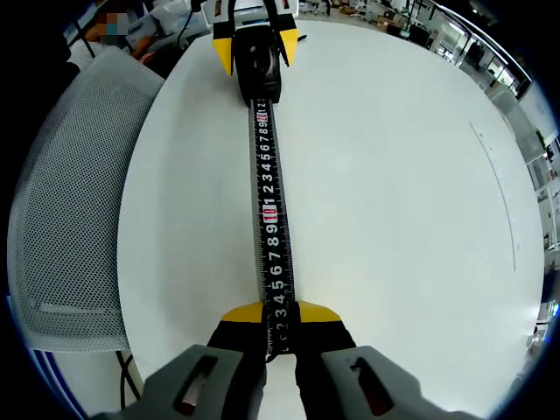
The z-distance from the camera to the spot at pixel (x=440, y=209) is 14.2cm.
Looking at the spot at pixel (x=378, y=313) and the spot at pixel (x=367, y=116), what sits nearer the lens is the spot at pixel (x=378, y=313).
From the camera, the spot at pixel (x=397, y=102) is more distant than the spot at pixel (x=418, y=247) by 5.0cm.
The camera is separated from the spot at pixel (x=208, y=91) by 19.5cm.
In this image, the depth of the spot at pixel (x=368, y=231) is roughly 13.9cm.
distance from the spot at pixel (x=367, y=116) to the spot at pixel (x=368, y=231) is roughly 13.3cm
